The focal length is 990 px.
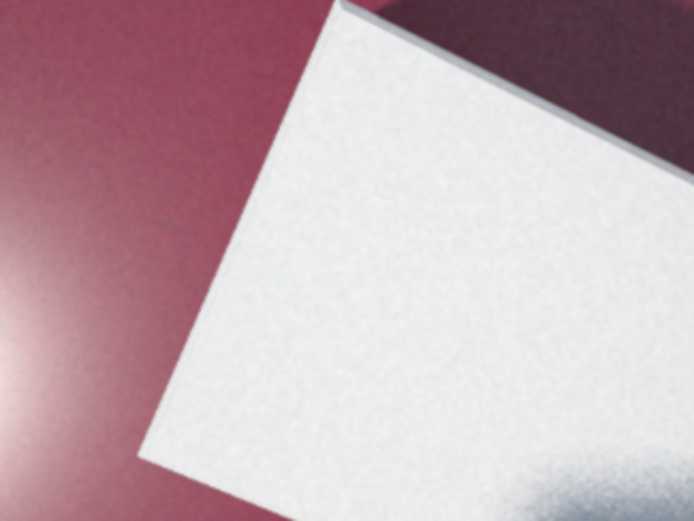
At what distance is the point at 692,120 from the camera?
5.64 inches

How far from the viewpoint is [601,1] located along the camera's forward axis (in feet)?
0.462

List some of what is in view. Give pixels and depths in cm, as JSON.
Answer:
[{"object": "block", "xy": [637, 408], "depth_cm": 10.4}]

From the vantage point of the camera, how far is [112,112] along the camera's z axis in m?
0.144

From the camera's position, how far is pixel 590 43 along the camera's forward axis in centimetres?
14.2

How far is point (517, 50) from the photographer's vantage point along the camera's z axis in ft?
0.466
